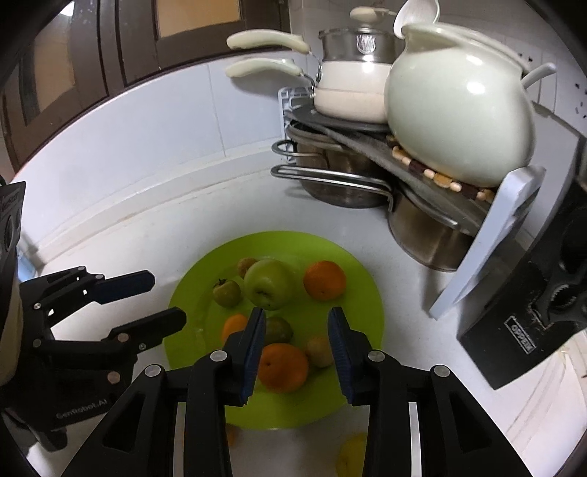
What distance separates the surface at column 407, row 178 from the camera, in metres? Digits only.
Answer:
0.171
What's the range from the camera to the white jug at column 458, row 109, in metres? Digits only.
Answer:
0.101
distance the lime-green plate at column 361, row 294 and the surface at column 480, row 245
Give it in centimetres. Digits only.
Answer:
12.6
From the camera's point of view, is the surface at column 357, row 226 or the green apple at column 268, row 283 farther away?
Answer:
surface at column 357, row 226
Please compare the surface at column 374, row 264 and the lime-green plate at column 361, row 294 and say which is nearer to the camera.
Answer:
lime-green plate at column 361, row 294
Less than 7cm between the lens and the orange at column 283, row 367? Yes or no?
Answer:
no
